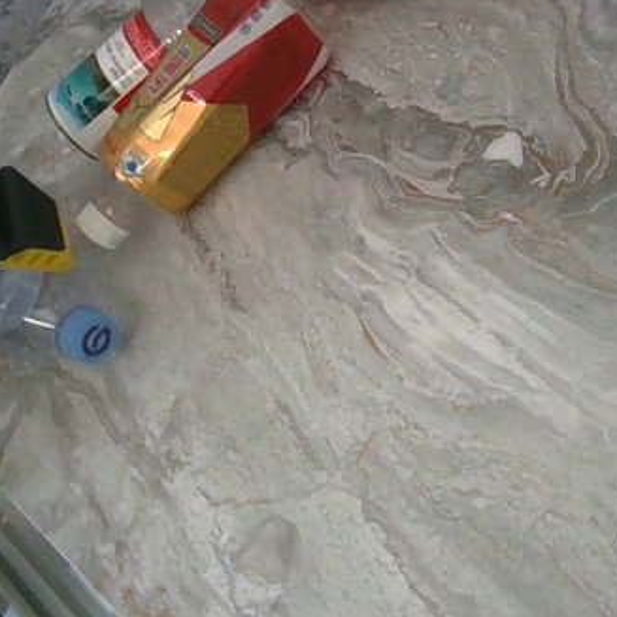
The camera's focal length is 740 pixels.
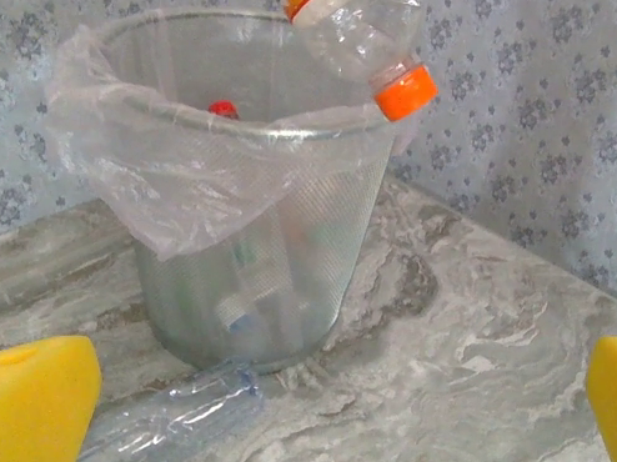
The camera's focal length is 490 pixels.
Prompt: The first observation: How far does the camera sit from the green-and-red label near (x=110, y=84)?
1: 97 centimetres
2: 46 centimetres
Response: 2

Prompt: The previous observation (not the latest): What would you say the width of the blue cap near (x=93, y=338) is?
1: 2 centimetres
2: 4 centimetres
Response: 2

